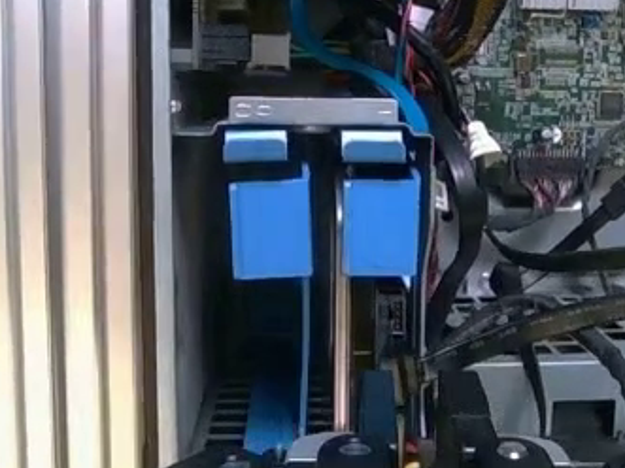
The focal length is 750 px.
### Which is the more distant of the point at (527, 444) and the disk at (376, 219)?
disk at (376, 219)

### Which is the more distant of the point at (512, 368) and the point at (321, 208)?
point at (512, 368)

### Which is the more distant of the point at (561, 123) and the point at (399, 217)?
point at (561, 123)

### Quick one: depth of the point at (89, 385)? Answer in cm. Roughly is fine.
37

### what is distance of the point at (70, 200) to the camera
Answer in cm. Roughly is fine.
35

